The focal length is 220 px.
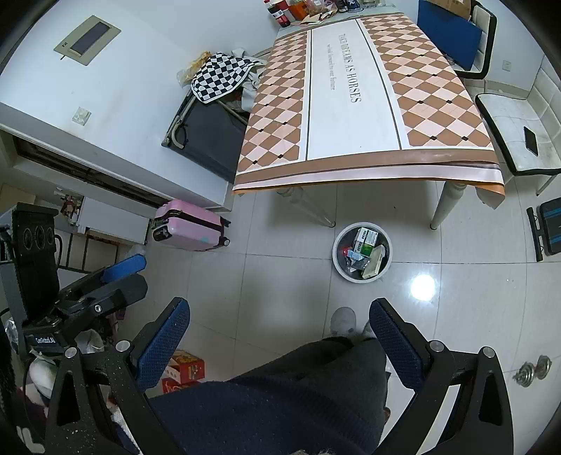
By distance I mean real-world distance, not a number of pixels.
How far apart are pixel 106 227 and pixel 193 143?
5.036 ft

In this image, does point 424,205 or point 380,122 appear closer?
point 380,122

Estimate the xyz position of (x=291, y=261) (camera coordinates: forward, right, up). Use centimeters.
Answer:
(123.3, 7.2, -13.5)

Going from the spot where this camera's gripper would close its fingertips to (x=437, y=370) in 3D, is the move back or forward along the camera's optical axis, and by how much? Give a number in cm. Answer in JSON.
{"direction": "back", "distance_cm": 8.2}

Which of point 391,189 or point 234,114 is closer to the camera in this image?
point 391,189

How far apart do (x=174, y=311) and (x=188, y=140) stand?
4.085ft

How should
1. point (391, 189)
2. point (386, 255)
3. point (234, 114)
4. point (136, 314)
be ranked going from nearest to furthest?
point (386, 255) < point (391, 189) < point (234, 114) < point (136, 314)

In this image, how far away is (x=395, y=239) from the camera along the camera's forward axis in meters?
0.964

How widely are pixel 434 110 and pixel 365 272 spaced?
63.2 cm

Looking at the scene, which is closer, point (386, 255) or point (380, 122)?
point (380, 122)

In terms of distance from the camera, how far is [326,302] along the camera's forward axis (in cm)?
107.4

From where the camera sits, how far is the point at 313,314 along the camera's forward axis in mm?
1093

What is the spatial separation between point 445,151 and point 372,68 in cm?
34.3

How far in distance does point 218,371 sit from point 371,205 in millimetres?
1497

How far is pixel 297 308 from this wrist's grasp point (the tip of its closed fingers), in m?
1.079

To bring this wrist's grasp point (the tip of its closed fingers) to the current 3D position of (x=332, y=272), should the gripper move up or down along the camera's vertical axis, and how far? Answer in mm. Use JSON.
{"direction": "down", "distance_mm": 139}

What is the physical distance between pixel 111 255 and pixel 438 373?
3.571m

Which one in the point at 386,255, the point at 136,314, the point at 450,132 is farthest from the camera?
the point at 136,314

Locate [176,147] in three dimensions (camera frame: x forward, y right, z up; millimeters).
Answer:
(1048, -578, 517)

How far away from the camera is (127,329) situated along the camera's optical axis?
219.0 centimetres

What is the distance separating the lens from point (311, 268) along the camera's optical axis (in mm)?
1162

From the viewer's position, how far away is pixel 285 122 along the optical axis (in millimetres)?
541

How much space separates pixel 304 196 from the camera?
79.1cm

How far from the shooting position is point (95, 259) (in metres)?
2.275

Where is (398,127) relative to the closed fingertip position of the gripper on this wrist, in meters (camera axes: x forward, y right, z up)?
(0.244, 0.259, 0.278)

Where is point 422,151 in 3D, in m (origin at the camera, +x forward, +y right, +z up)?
(0.338, 0.288, 0.174)

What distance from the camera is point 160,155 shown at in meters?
1.042
